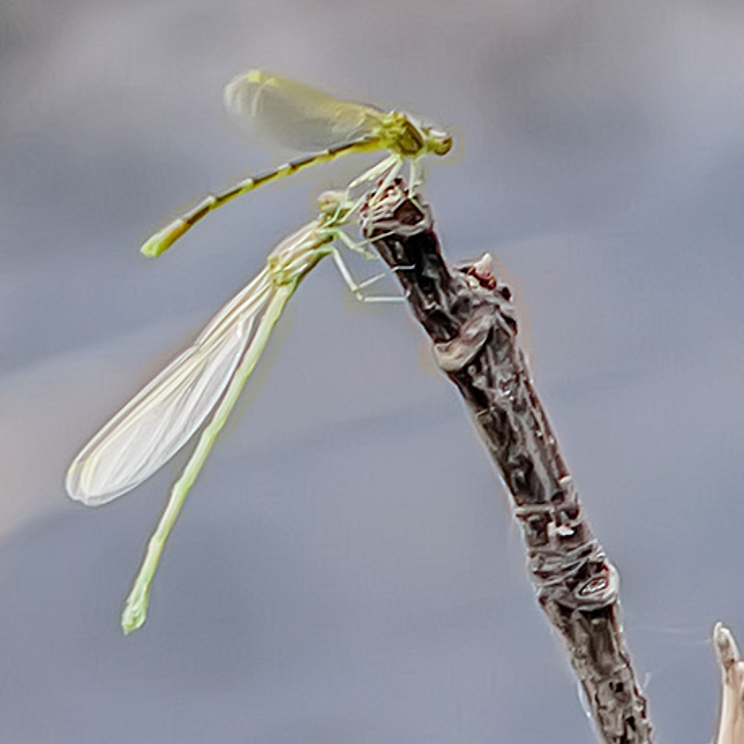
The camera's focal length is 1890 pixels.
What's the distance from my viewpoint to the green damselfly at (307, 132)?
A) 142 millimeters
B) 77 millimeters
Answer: A
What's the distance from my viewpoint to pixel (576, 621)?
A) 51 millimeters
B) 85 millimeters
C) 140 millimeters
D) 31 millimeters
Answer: C
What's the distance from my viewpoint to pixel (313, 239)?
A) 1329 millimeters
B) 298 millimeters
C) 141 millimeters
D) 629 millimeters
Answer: C
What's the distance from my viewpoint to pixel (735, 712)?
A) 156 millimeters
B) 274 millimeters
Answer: A
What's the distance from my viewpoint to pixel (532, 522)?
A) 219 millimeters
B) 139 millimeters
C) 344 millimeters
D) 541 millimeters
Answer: B
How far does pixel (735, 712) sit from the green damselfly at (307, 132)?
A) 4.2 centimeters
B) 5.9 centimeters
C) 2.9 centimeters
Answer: B
